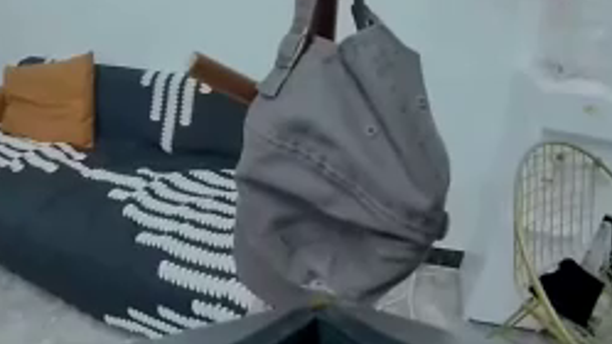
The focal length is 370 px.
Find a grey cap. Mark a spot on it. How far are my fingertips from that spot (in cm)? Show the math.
Where the fingertips would meet: pixel (334, 301), depth ≈ 11.0 cm
Grey cap: pixel (342, 173), depth ≈ 19.3 cm
Forward = object depth - fingertip depth = 19.3 - 11.0 = 8.3 cm
Right of the fingertips ≈ 1.0 cm
Down from the fingertips ≈ -3.1 cm
Distance = sqrt(forward^2 + right^2 + down^2) = sqrt(8.3^2 + 1.0^2 + (-3.1)^2) = 8.9 cm
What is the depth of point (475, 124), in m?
1.155
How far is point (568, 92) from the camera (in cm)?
83.0
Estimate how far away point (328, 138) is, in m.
0.193
